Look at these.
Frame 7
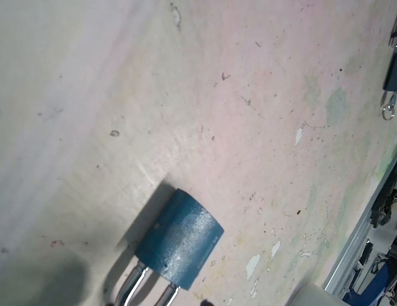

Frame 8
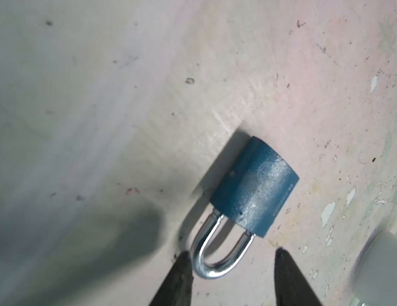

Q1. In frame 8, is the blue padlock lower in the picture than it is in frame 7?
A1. No.

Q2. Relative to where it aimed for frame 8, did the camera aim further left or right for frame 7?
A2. Right.

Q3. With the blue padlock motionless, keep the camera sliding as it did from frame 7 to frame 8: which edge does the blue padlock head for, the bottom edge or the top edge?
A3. The top edge.

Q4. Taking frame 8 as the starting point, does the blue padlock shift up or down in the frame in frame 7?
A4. Down.

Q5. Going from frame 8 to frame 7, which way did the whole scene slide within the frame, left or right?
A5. Left.

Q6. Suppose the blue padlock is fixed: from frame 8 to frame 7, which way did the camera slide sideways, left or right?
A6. Right.

